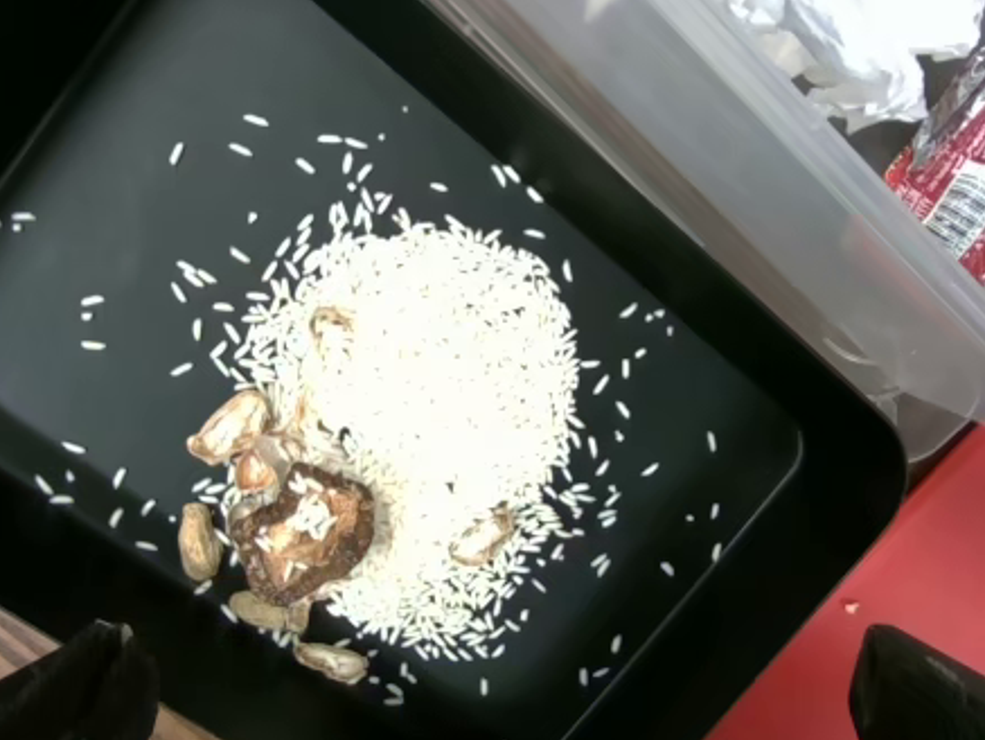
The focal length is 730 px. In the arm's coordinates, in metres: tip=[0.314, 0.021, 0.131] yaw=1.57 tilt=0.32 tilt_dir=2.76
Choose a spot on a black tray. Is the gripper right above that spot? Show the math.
Black tray: pixel (7, 201)
Spot straight below the gripper: (446, 447)
Offset right in the image: about -0.124 m
Offset up in the image: about 0.072 m
Image right, in the arm's axes = (cos(yaw), sin(yaw)) = (cos(1.57), sin(1.57)) = (0.001, 1.000)
Image up, in the arm's axes = (-sin(yaw), cos(yaw)) = (-1.000, 0.001)
Move = offset right * image right + offset up * image up = -0.124 * (0.001, 1.000) + 0.072 * (-1.000, 0.001) = (-0.072, -0.124) m
Target = tip + move = (0.314, 0.021) + (-0.072, -0.124) = (0.242, -0.103) m
Length of the move = sqrt((-0.072)^2 + (-0.124)^2) = 0.143 m
Lined up (within 0.02 m)? 0.143 >= 0.02, so no
